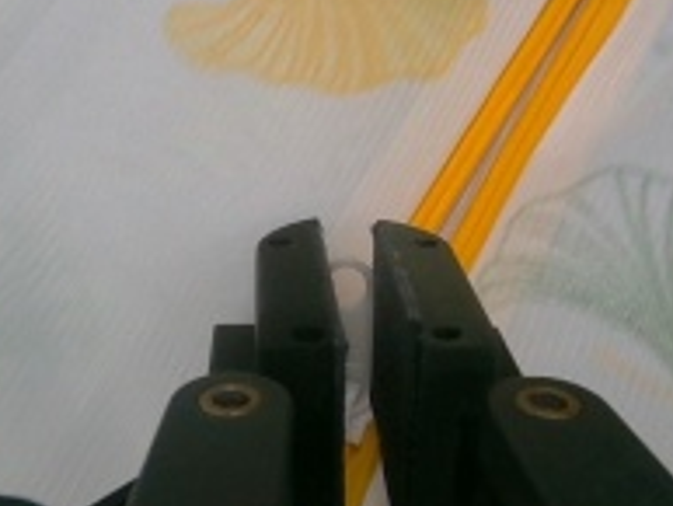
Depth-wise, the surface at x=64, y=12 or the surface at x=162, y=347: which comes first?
the surface at x=162, y=347
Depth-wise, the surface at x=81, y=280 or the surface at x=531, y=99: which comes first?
the surface at x=81, y=280
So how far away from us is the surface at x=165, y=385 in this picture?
106 mm
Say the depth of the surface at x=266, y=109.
125 mm
